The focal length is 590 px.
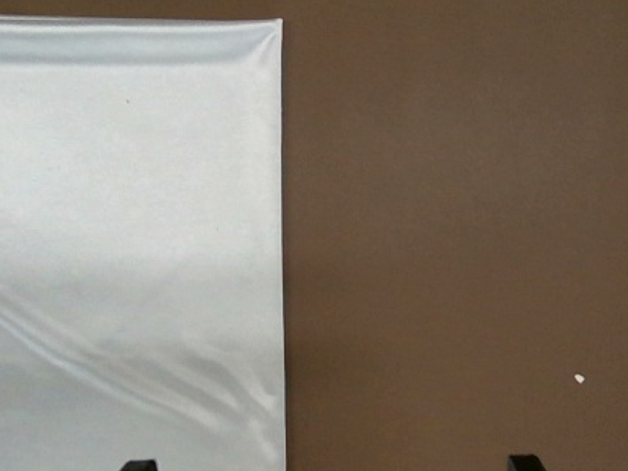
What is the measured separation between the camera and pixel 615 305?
530 mm

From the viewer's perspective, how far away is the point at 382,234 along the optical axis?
0.558 meters

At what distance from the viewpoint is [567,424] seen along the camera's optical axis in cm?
54.2

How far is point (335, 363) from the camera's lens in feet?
1.878

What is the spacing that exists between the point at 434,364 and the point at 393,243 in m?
0.123

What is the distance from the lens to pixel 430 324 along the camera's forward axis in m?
0.556

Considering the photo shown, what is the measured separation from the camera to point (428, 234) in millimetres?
552

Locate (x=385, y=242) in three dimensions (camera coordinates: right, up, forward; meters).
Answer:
(0.069, -0.007, 0.558)

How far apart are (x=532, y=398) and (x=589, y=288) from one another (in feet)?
0.388

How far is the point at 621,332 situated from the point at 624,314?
0.018 meters

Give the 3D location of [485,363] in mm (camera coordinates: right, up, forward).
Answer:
(164, -122, 550)

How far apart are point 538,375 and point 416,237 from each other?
17.7 centimetres

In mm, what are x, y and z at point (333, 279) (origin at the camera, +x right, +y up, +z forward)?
(20, -42, 568)

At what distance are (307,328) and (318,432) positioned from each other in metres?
0.104

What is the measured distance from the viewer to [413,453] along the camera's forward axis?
1.857 ft

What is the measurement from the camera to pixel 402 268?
55.7 cm

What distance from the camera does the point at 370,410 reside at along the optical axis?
22.44 inches
